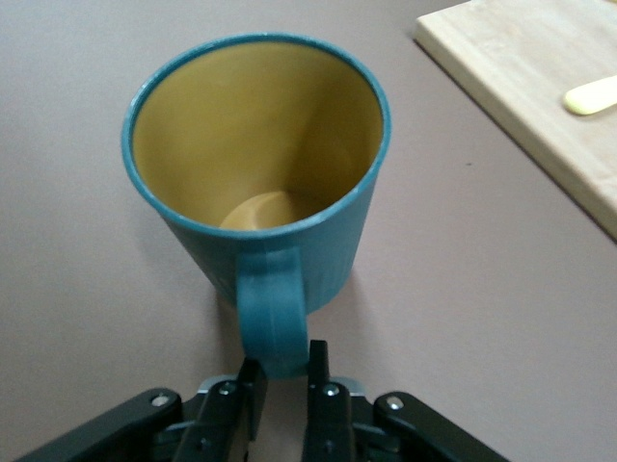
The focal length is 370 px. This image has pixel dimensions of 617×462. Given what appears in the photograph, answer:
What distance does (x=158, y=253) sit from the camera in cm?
21.2

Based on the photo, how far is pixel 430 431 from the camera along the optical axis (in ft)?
0.32

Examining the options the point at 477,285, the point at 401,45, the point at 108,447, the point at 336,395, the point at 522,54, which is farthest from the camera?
the point at 401,45

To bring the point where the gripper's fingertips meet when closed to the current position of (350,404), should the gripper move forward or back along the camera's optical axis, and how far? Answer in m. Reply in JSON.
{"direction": "back", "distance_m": 0.053}

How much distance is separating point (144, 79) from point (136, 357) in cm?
20.5

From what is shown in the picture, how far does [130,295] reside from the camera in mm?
200

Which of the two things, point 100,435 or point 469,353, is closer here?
point 100,435

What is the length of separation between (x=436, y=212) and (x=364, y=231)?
47 millimetres

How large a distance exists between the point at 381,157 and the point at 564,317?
0.17m

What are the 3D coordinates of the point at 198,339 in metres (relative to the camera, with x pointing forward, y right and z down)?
(0.190, -0.058, 0.053)

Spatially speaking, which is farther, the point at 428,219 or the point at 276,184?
the point at 428,219

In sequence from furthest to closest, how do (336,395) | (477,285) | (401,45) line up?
(401,45) → (477,285) → (336,395)

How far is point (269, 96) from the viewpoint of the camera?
137mm

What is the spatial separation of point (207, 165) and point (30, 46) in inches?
10.22

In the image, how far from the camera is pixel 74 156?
0.24 m

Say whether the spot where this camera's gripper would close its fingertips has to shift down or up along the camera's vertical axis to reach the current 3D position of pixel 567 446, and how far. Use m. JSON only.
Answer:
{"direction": "down", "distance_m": 0.035}

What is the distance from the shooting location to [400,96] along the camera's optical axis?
275 millimetres

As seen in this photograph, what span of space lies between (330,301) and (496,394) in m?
0.09

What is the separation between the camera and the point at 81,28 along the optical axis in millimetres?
305

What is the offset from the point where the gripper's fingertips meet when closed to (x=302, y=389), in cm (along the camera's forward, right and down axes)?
(1.6, 0.6, 1.2)

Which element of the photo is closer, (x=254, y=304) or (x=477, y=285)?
(x=254, y=304)

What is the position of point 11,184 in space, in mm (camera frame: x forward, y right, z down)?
(231, -187, -32)

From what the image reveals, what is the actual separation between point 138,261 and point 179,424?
0.406 ft

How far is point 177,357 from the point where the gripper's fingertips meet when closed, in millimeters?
60

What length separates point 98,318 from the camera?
194 millimetres

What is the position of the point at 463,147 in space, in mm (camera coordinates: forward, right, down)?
(253, 103, -60)

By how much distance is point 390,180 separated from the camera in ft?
0.78
